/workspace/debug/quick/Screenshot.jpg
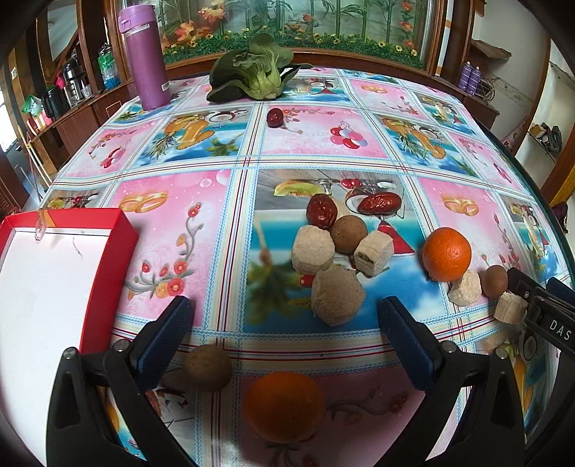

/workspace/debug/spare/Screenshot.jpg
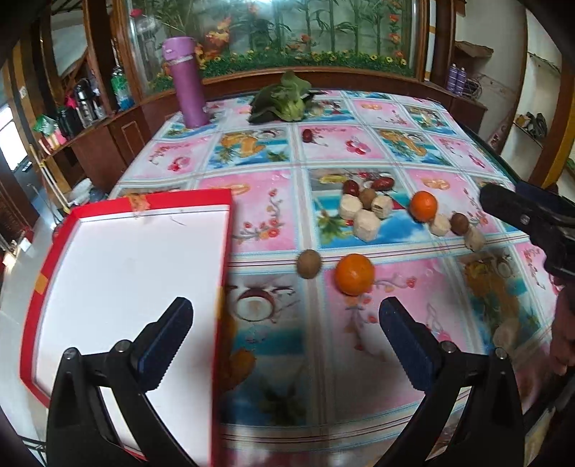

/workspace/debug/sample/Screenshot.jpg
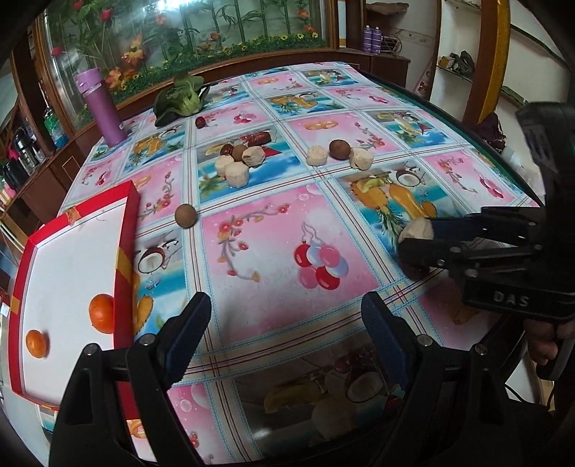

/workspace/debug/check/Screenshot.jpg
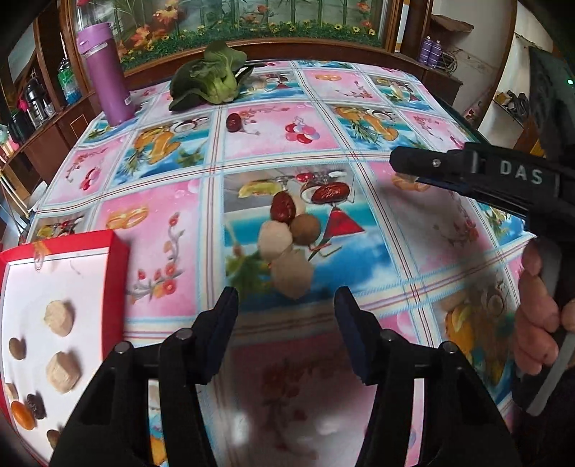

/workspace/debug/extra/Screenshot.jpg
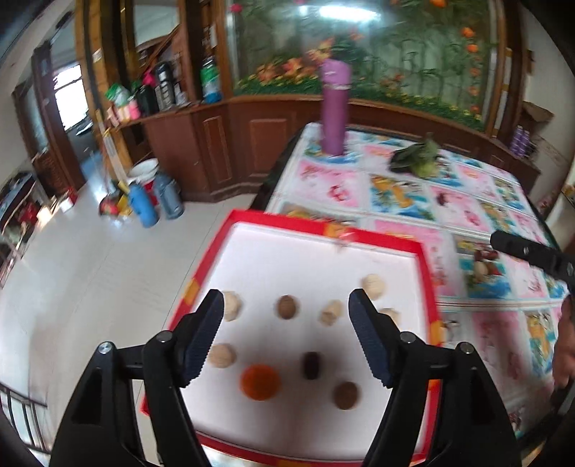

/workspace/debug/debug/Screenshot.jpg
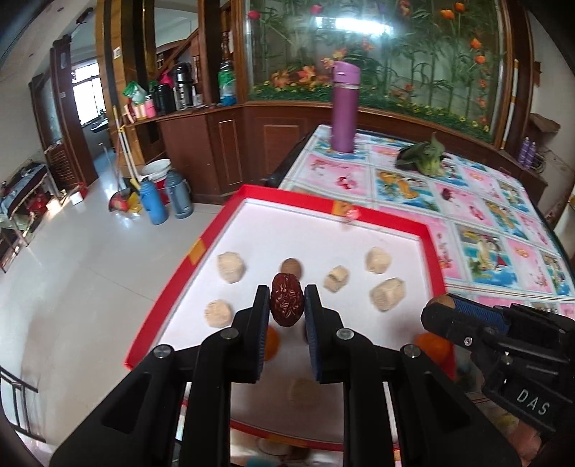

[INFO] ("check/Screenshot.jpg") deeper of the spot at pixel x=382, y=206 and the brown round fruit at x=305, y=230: The spot at pixel x=382, y=206.
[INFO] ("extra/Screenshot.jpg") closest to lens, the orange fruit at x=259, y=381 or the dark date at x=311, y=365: The orange fruit.
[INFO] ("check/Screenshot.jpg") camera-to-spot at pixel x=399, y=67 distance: 907 millimetres.
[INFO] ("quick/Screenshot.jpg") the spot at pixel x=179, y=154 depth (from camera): 194 millimetres.
